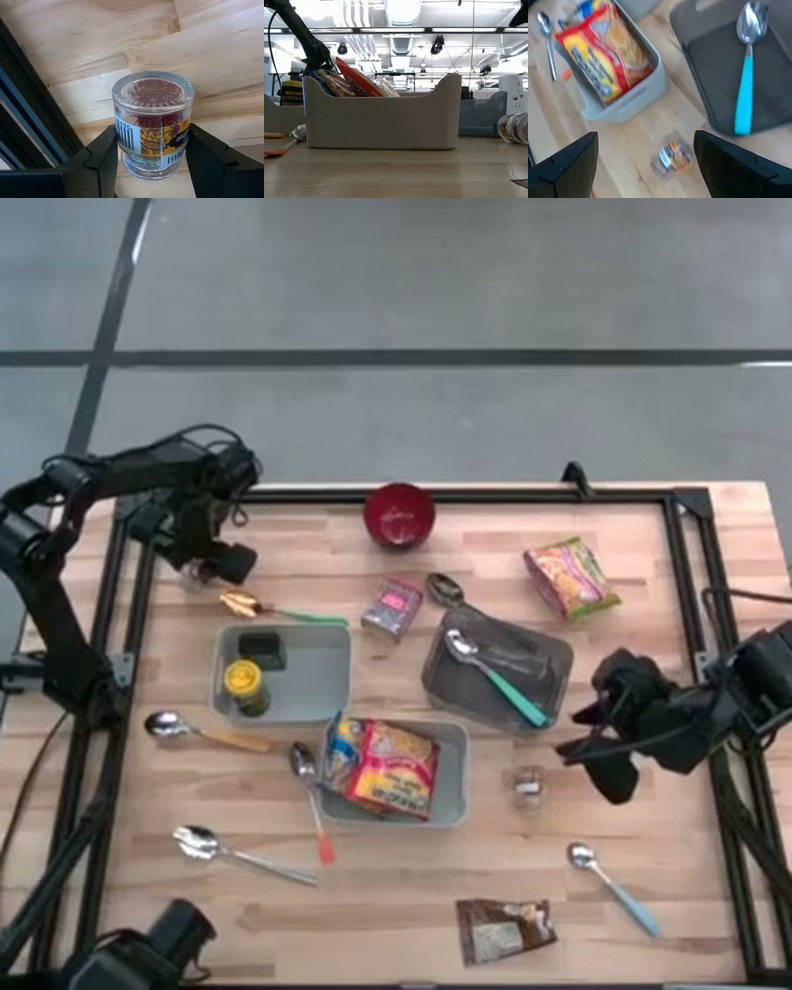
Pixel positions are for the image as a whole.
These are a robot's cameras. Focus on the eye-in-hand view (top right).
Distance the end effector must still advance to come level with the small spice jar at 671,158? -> 12.8 centimetres
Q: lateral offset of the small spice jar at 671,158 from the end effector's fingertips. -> 4.2 centimetres right
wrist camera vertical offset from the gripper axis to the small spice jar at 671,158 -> 9.9 centimetres down
